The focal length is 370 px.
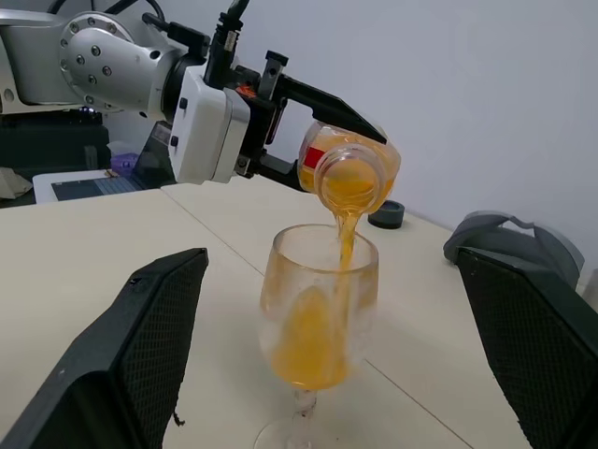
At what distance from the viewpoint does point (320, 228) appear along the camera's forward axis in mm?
231

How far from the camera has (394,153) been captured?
230 mm

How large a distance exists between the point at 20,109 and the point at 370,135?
0.732ft

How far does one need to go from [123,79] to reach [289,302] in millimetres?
166

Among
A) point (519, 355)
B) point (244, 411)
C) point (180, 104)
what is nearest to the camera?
point (519, 355)

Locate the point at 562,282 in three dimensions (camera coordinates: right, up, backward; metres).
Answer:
(0.053, -0.011, -0.073)

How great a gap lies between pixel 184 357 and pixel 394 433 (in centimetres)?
28.4

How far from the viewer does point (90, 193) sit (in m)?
0.97

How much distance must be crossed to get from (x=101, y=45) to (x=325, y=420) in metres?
0.32

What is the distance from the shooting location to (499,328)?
81mm

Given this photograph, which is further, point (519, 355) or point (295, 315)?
point (295, 315)

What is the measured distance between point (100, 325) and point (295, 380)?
0.614 feet

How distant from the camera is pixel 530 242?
504 millimetres

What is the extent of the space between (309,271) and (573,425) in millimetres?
144

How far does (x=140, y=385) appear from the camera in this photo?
0.06m

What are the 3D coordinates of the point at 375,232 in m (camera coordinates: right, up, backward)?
(0.145, -0.014, -0.668)

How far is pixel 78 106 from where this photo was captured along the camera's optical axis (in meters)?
0.24

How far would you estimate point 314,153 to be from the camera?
0.727 feet

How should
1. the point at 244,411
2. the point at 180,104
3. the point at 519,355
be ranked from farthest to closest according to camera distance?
the point at 244,411, the point at 180,104, the point at 519,355

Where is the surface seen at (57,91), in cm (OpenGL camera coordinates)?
(-15.0, 8.5, -22.8)

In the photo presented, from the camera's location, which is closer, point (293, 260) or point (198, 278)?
point (198, 278)

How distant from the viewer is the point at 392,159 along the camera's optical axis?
0.23 meters

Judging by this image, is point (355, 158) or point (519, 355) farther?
point (355, 158)
